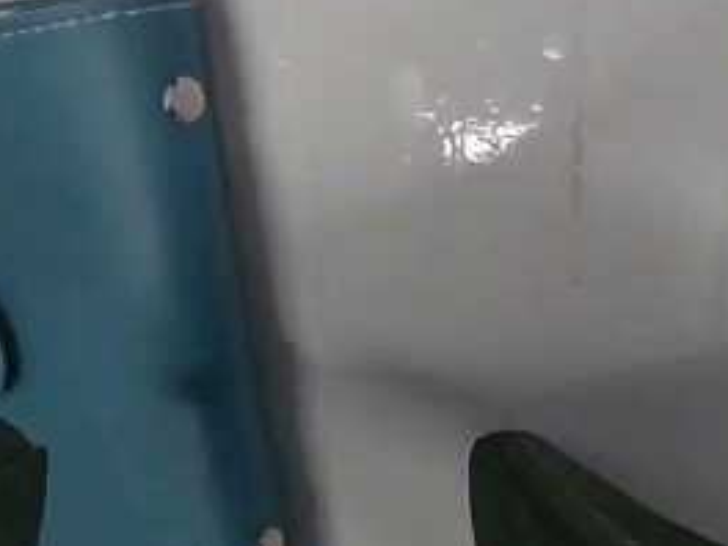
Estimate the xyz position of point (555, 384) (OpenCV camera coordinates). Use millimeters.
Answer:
(25, 15, 147)

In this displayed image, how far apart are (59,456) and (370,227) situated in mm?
72

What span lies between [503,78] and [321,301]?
4.6 cm

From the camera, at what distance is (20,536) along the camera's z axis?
0.433 ft

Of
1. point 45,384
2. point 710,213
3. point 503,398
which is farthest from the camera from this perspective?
point 45,384

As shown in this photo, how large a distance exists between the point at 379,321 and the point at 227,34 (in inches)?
1.85

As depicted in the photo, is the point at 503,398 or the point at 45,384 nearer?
the point at 503,398

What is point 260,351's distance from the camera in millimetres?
174

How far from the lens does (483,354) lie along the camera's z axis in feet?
0.497

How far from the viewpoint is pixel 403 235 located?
0.152 metres

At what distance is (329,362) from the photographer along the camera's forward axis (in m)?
0.167

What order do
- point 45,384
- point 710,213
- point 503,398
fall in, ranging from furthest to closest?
point 45,384, point 503,398, point 710,213

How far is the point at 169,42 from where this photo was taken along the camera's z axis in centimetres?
15.1

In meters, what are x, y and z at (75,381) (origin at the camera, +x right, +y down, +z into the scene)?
(-0.047, 0.018, 0.174)

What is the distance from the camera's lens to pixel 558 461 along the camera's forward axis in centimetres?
12.4

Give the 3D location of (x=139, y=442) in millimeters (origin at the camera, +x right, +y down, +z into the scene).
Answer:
(-36, 27, 171)

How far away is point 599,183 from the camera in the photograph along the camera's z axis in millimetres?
135

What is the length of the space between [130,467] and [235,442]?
0.020m

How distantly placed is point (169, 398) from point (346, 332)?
29 mm

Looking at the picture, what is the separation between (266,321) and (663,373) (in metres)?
0.062

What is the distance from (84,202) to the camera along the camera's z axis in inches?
6.28

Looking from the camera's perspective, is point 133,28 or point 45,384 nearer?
point 133,28
